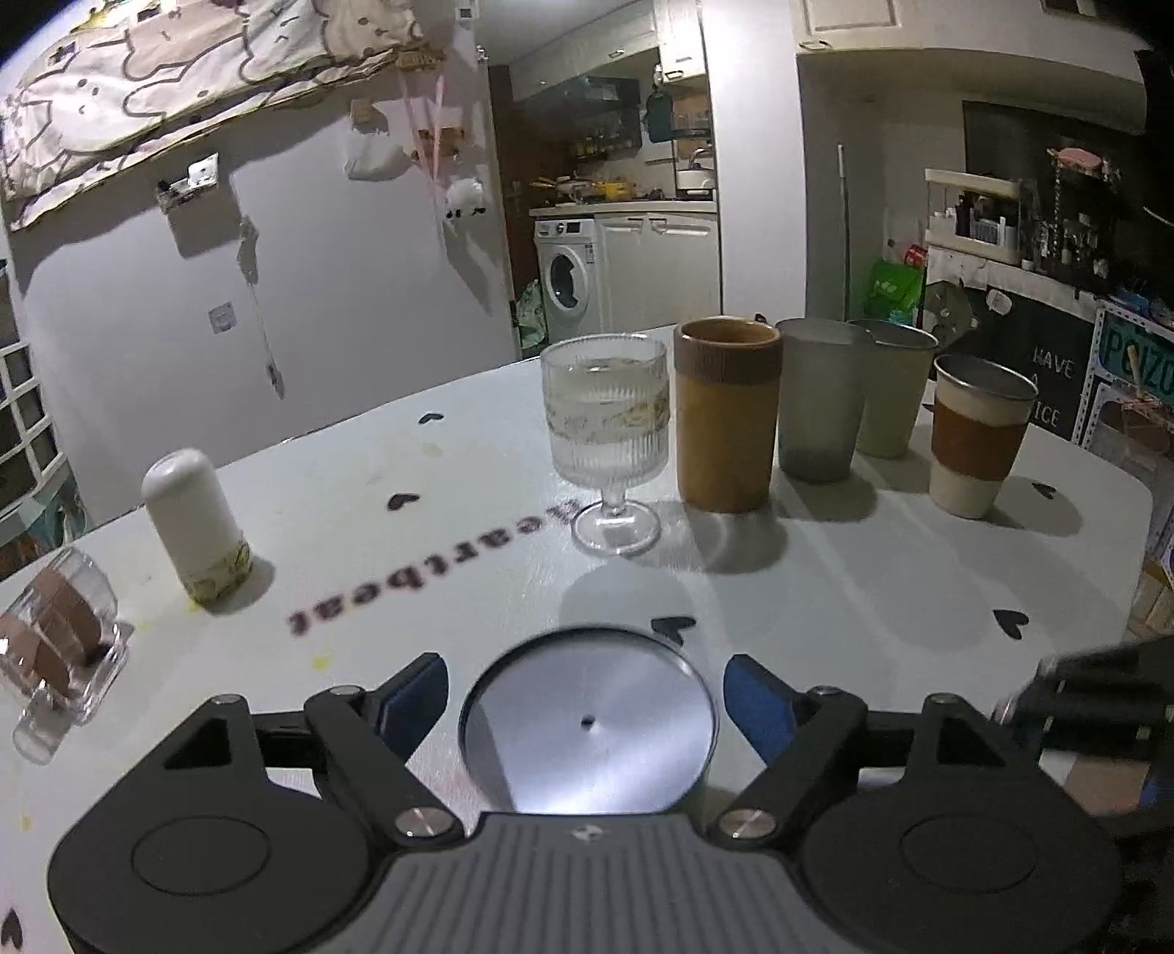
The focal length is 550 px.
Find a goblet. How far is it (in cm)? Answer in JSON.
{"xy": [608, 439], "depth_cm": 28.9}
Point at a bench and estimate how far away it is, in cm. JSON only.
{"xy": [843, 587], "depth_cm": 29.4}
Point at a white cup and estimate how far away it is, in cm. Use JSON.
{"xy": [195, 525], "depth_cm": 31.3}
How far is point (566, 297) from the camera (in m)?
2.914
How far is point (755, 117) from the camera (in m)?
1.420
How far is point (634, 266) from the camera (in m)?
2.357
